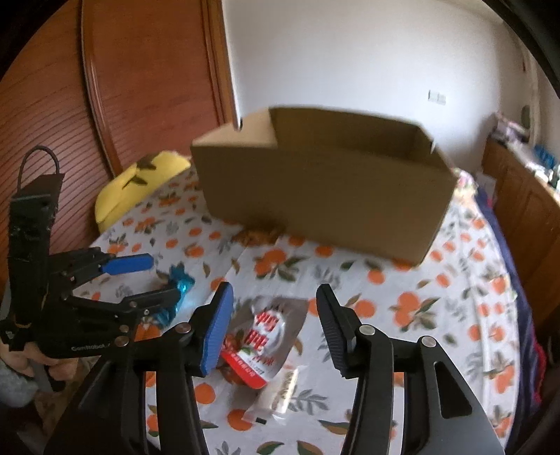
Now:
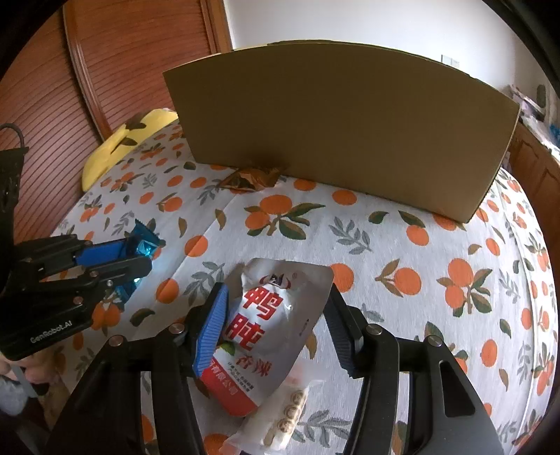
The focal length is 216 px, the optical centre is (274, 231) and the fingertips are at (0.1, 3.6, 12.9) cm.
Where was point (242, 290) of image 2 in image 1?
[253, 315]
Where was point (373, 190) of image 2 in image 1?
[347, 244]
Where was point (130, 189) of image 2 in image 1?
[154, 233]
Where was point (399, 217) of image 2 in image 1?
[363, 264]
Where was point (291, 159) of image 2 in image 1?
[286, 222]
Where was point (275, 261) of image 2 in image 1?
[273, 297]
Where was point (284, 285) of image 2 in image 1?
[279, 311]
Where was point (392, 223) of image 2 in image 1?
[357, 268]
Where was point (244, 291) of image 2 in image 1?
[255, 315]
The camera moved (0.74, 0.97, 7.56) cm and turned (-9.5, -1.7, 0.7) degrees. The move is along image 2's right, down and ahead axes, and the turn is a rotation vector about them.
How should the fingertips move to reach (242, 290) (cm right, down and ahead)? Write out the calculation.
Same point in image 1: (253, 315)
Lens distortion: small
With the camera's turn undone = (253, 315) rotated by (9.5, 1.7, -0.7) degrees = (261, 276)
Shift in x = 261 - 242 = 19 px
Pixels from centre = 261 - 274 = -13 px
Depth = (focal length · move right - pixels from centre · move ahead) / shift = (216 · 0.74 - (-13) · 7.56) / 19 = (159.84 - (-98.28)) / 19 = 258.12 / 19 = 13.6 cm
Right of the camera = (x - centre x) · depth / focal length = (242 - 274) · 13.6 / 216 = -2.0 cm
Down from the camera = (y - centre y) · depth / focal length = (290 - 231) · 13.6 / 216 = 3.7 cm
Offset = (right, down, depth) - fingertips = (-2.0, 3.7, 13.6) - (0.1, 3.6, 12.9) = (-2.1, 0.1, 0.7) cm
Would the fingertips close on that exact spot? maybe
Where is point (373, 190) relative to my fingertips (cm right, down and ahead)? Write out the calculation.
Same point in image 1: (347, 244)
Lens distortion: too large to triangulate
Depth by eye ≈ 16.7 cm
Right of the camera ≈ 8.4 cm
Down from the camera ≈ -3.5 cm
Offset = (right, down, depth) - fingertips = (8.4, -3.5, 16.7) - (0.1, 3.6, 12.9) = (8.3, -7.1, 3.8) cm
Would the fingertips close on that exact spot? no
